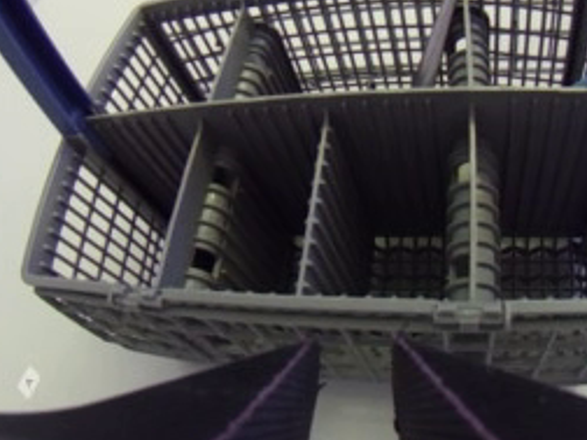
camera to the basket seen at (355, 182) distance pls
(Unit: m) About 0.209 m.
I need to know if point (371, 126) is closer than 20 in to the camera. yes
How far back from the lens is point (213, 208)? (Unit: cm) Its depth is about 20.0 cm.
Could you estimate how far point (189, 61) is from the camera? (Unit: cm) Estimated at 26.1 cm.
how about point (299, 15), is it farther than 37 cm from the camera no
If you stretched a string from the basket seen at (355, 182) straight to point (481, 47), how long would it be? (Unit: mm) 76 mm
